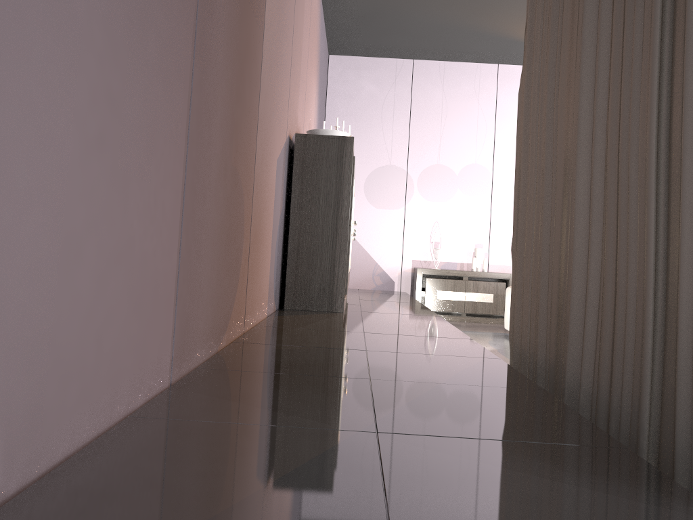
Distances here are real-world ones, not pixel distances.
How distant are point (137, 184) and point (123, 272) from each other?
0.59 feet

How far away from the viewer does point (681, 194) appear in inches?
51.8

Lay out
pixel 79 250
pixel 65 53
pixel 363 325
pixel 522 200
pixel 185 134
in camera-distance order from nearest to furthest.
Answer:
pixel 65 53 < pixel 79 250 < pixel 185 134 < pixel 522 200 < pixel 363 325

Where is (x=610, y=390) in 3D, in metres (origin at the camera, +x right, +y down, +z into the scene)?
(0.72, 0.44, 1.64)

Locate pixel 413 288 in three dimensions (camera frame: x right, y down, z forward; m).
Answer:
(0.76, 0.65, 6.80)

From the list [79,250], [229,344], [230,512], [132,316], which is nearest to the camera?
[230,512]

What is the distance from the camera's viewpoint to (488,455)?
1.09 meters

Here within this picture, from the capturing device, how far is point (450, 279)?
658 cm

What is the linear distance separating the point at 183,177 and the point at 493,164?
5.94m

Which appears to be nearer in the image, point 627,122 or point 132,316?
point 132,316

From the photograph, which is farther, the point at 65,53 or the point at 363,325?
the point at 363,325

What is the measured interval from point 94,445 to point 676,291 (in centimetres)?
123

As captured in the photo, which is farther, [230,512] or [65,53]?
[65,53]

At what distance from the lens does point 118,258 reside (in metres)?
1.12

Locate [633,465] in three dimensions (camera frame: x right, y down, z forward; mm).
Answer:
(519, 424, 1082)

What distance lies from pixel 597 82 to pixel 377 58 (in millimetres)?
5488

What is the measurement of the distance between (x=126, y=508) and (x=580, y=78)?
1.79 m

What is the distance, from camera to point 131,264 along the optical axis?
119 centimetres

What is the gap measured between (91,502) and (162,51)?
2.95ft

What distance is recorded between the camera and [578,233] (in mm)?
1918

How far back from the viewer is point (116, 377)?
1148 millimetres

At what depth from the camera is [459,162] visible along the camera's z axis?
23.0 feet

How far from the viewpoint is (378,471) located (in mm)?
975
